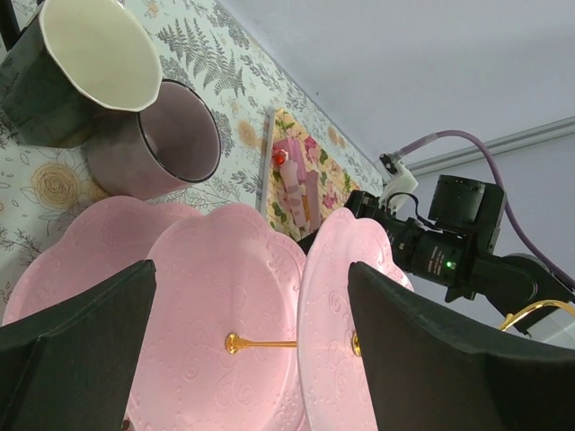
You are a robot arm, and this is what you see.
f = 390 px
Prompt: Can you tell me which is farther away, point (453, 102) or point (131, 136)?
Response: point (453, 102)

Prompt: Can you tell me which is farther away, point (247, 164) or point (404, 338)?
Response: point (247, 164)

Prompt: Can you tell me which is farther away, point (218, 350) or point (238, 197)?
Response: point (238, 197)

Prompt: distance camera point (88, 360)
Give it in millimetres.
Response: around 87 millimeters

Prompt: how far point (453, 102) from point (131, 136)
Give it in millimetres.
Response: around 687 millimeters

